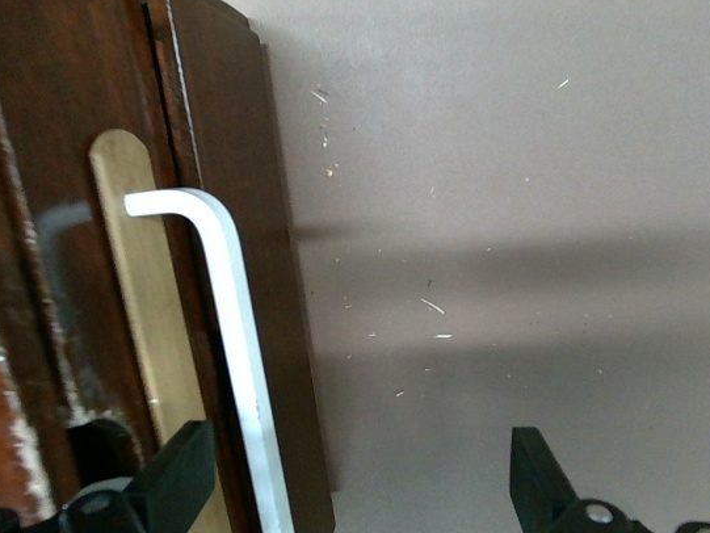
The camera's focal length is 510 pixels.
sensor-to-spot at (423, 359) distance - 33.0 centimeters
camera-to-pale brass-coloured plate located at (151, 326) distance - 17.5 centimeters
the spot at (561, 206) depth - 29.3 centimeters
depth separation the spot at (22, 433) to the spot at (642, 7) - 13.1 centimeters
depth reading for the spot at (650, 223) - 28.6 centimeters
measured distance the spot at (22, 433) to the pale brass-coloured plate located at (151, 326) - 5.1 centimeters
